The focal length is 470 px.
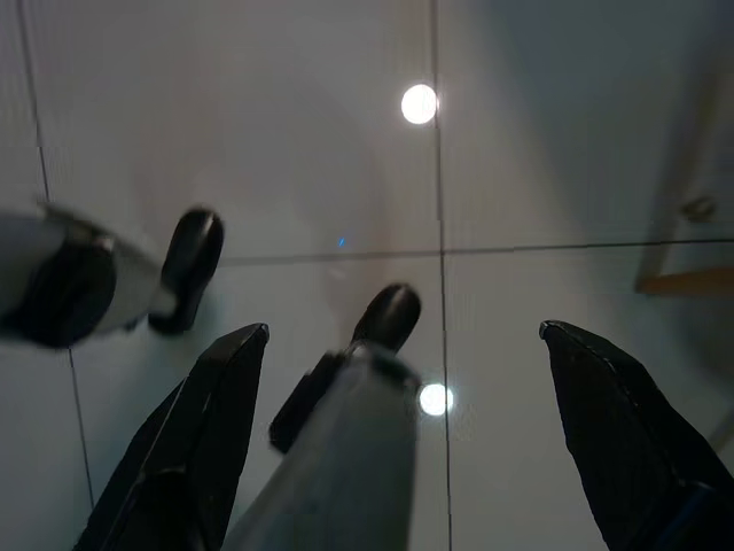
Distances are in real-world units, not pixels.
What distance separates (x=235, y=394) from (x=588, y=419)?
0.228 ft

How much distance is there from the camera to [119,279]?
0.388 metres

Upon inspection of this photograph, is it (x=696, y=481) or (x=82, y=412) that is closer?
(x=696, y=481)

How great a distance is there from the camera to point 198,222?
65.7cm

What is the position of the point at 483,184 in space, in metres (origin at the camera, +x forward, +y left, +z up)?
(0.623, -0.160, 0.116)

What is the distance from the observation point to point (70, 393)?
2.411 feet

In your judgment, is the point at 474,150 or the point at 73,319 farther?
the point at 474,150

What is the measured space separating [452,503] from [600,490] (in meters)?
0.680

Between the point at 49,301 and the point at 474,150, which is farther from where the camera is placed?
the point at 474,150

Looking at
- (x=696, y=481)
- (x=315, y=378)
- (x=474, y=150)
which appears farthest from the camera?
(x=474, y=150)

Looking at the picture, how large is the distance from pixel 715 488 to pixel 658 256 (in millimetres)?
660

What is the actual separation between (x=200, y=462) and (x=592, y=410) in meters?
0.072

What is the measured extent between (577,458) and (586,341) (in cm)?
2.4

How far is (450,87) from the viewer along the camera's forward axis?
623mm

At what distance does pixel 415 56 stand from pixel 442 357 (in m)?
0.419

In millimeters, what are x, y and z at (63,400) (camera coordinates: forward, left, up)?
(737, 483, -209)

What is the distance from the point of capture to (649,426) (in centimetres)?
7.3

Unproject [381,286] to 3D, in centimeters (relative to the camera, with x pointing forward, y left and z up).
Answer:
(65.0, -2.3, -2.3)

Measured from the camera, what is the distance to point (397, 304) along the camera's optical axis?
0.625 m

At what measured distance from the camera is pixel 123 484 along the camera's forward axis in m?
0.065

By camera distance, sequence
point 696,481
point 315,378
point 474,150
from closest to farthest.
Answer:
1. point 696,481
2. point 315,378
3. point 474,150

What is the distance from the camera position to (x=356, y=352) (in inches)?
12.09

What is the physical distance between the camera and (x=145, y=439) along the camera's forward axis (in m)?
0.071
